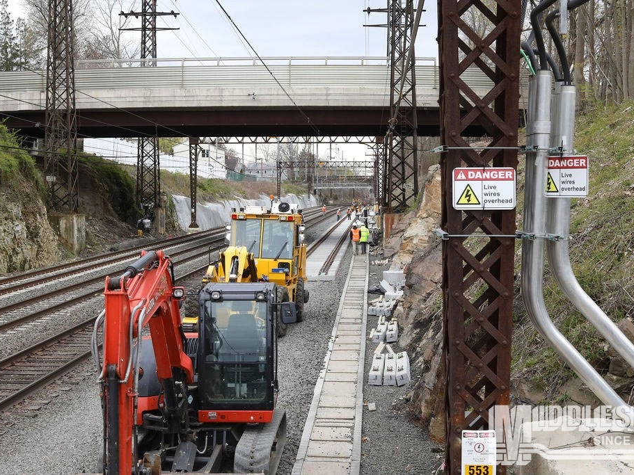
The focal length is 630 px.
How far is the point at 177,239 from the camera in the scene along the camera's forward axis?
39.3m

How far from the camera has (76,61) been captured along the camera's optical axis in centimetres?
3367

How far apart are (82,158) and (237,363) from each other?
37.4 meters

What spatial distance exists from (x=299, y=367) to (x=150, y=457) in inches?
290

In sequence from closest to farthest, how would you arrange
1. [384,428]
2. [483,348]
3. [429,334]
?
[483,348] < [384,428] < [429,334]

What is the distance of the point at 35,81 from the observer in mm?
34731

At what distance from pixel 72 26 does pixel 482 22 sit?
26.5 meters

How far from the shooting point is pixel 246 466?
7296 mm

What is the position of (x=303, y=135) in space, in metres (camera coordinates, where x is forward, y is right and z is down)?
(42.14, -0.93, -6.79)

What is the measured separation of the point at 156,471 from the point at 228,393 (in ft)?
7.35

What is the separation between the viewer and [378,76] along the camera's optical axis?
34.4 m

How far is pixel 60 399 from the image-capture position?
36.6 feet

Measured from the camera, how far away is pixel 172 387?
7.25 metres

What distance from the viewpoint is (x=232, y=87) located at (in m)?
33.4

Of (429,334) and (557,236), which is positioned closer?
(557,236)

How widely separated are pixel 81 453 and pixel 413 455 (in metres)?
4.66

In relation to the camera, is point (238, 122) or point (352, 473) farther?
point (238, 122)

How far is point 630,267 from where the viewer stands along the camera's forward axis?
8027 mm

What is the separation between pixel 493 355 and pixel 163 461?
4.16 metres

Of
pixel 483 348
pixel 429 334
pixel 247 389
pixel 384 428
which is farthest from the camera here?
pixel 429 334

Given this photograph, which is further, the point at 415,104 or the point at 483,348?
the point at 415,104

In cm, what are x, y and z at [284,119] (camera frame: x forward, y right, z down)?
(3468, -180, -647)

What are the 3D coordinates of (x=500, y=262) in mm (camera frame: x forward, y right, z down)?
(5468, 1600, 218)
